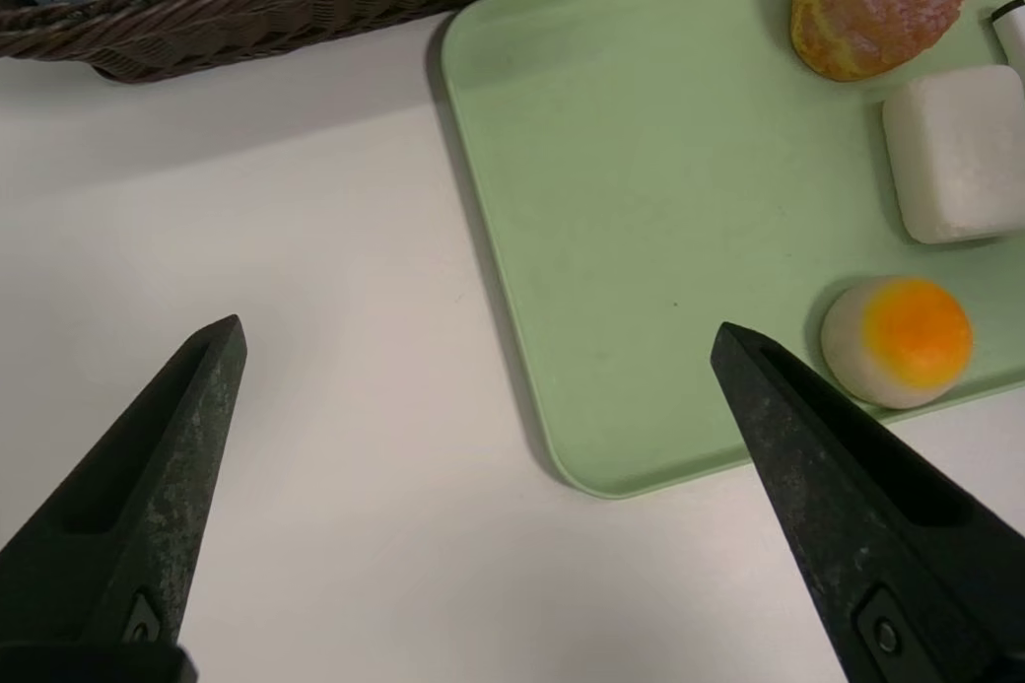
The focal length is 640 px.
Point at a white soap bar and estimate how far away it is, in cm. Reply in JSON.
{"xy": [965, 156], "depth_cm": 31.7}
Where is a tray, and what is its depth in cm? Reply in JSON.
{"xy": [680, 161], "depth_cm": 34.0}
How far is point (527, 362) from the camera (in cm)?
32.2
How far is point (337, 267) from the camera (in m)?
0.331
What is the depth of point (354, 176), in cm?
33.6
